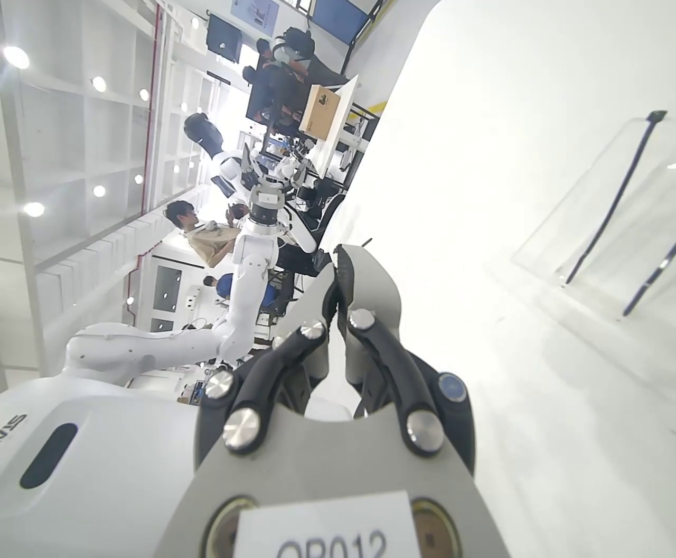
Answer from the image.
### What's the distance from my viewpoint to pixel (176, 58)?
Options: 156.2 in | 438.8 in | 735.3 in | 261.8 in
156.2 in

### Checking: how far is pixel (440, 397) from my camera right now?
Options: 25.2 in | 5.6 in | 11.9 in | 2.6 in
2.6 in

### Depth reading at pixel (184, 91)?
Options: 171.4 in | 333.5 in | 648.9 in
171.4 in

### Identify whichever of pixel (152, 127) and pixel (623, 476) lies farther from the camera.
Options: pixel (623, 476) | pixel (152, 127)
pixel (152, 127)

### How far away from the viewer does pixel (505, 511) sit?
Options: 10.1 in | 17.1 in | 3.5 in | 6.0 in
6.0 in

